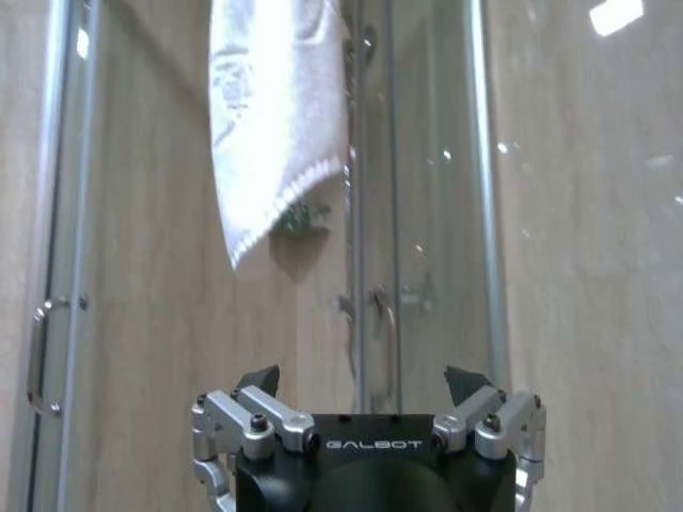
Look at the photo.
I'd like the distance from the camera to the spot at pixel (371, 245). The z-distance from the camera to the spot at pixel (371, 245) is 116.4 cm.
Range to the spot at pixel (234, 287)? The z-distance from the camera to the spot at pixel (234, 287) is 127.8 cm.
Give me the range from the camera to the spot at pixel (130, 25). The camera is separated from the spot at pixel (130, 25) by 112.1 cm.
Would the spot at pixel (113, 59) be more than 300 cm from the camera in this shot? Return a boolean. False
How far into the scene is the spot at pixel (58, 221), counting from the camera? The depth of the spot at pixel (58, 221) is 92.5 cm.
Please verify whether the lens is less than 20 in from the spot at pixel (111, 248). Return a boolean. False
